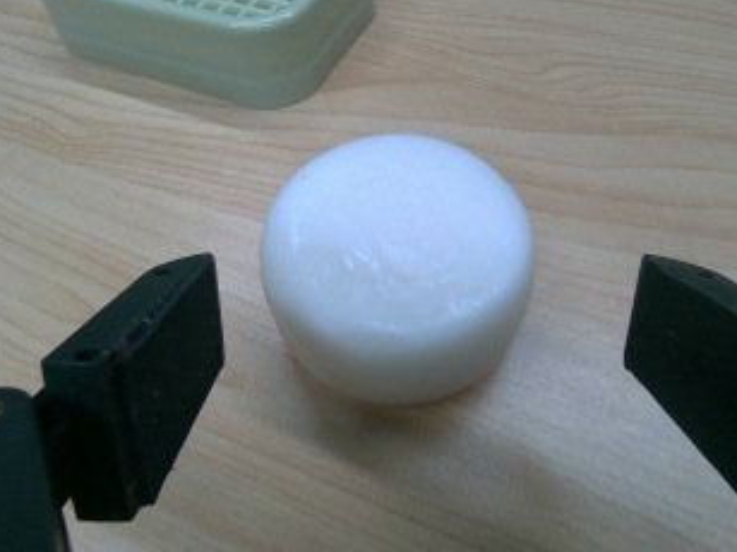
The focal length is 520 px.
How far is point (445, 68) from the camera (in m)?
0.205
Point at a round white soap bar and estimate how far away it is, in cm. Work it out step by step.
Position in the image: (399, 265)
Opposite edges: (260, 270), (531, 270)
Apparent span = 531 - 260 = 271 px
Real span ≈ 6.0 cm
Depth = focal length * real span / apparent span = 520 * 6.0 / 271 = 11.5 cm
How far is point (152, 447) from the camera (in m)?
0.071
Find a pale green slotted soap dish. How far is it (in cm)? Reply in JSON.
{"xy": [214, 25], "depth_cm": 17.3}
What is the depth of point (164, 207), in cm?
17.1
